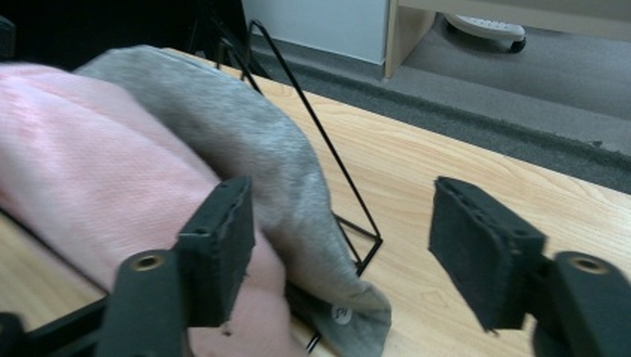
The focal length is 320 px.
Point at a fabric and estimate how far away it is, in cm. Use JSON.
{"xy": [237, 130], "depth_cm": 15.4}
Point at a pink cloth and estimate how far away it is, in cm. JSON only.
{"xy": [106, 185], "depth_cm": 9.4}
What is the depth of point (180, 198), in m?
0.109
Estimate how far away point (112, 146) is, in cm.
9.9
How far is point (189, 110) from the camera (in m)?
0.157
